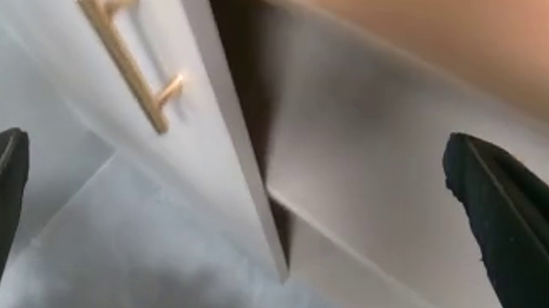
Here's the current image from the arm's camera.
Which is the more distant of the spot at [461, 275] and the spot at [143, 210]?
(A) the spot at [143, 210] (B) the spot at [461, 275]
(A) the spot at [143, 210]
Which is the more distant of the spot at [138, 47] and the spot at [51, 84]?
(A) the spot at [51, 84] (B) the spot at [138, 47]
(A) the spot at [51, 84]
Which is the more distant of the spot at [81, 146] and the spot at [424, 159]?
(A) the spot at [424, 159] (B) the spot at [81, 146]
(B) the spot at [81, 146]
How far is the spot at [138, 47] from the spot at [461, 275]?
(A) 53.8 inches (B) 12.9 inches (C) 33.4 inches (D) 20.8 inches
(B) 12.9 inches
